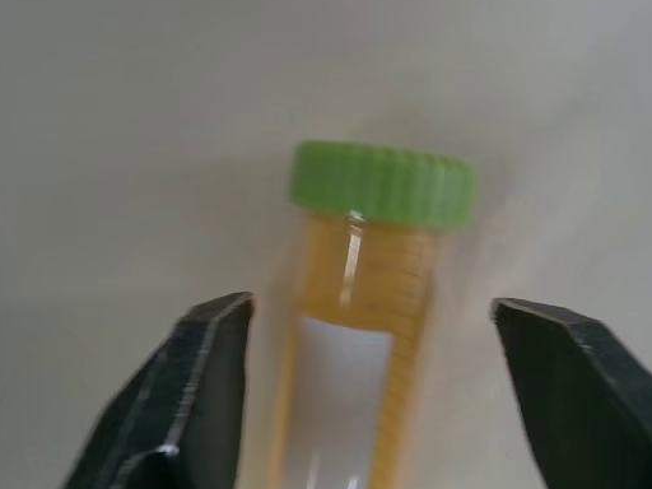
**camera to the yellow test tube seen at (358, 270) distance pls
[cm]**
approximately 9.6 cm

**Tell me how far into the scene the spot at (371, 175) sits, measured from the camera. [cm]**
approximately 9.2 cm

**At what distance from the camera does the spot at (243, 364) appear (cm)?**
approximately 10.0 cm

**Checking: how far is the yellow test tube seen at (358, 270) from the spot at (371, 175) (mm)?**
approximately 18 mm

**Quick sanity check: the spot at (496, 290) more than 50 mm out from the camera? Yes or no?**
yes

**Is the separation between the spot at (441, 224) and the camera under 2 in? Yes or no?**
no

